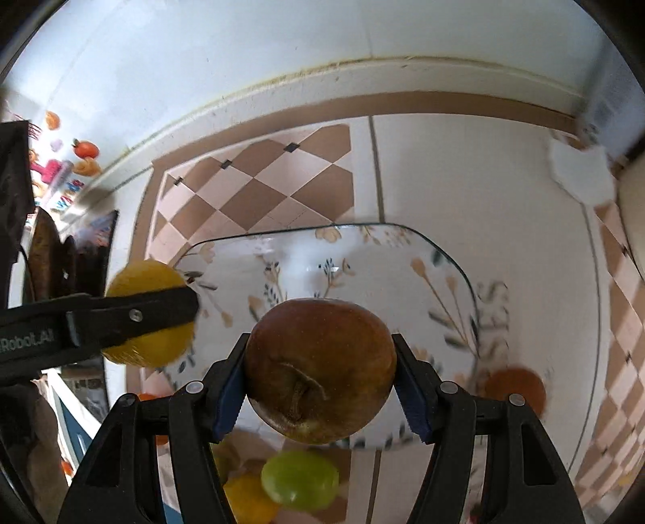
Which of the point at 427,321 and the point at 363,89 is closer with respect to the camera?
the point at 427,321

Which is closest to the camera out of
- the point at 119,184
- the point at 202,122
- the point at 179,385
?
the point at 179,385

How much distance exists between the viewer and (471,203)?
6.99 inches

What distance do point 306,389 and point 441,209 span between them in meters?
0.174

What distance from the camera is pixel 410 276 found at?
0.170 metres

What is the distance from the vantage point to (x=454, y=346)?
14.7 centimetres

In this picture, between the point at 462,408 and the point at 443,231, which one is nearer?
the point at 462,408

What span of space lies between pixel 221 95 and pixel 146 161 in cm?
18.3

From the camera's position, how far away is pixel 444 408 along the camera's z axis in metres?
0.064

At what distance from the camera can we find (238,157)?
0.255m

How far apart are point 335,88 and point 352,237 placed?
179mm

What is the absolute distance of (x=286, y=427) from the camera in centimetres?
8.4

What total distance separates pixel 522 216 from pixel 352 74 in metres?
0.214

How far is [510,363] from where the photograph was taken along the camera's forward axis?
14.6 cm

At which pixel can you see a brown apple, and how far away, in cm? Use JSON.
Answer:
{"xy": [321, 369], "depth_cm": 8.0}

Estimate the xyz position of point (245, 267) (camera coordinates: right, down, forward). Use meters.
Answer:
(-0.065, -0.005, 0.209)

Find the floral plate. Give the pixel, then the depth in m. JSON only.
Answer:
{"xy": [363, 266], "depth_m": 0.182}

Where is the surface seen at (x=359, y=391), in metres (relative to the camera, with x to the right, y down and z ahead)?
(0.013, 0.041, 0.079)

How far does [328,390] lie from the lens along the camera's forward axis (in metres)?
0.078
